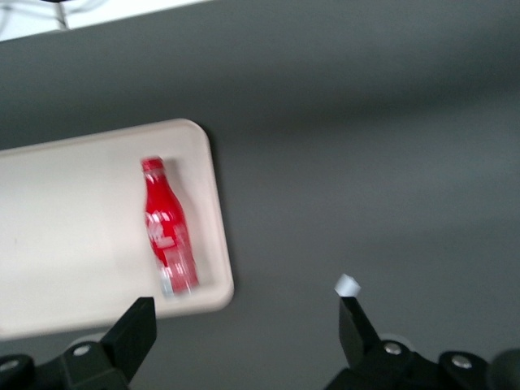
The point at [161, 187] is 39 millimetres above the table.
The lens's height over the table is 445 millimetres.
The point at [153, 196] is 44 millimetres above the table.
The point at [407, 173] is 0 millimetres above the table.
